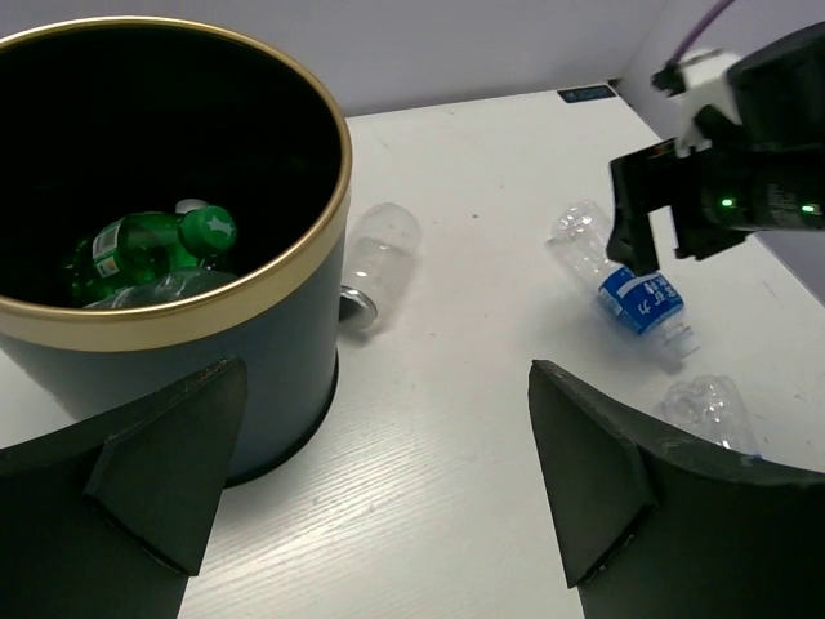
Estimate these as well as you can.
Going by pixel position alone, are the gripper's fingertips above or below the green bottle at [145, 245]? below
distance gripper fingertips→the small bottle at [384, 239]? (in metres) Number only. 0.378
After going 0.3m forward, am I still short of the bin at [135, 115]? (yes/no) no
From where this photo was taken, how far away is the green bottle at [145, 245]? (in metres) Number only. 0.332
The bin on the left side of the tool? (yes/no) yes
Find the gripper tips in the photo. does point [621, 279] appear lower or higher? higher
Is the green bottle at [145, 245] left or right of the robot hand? left
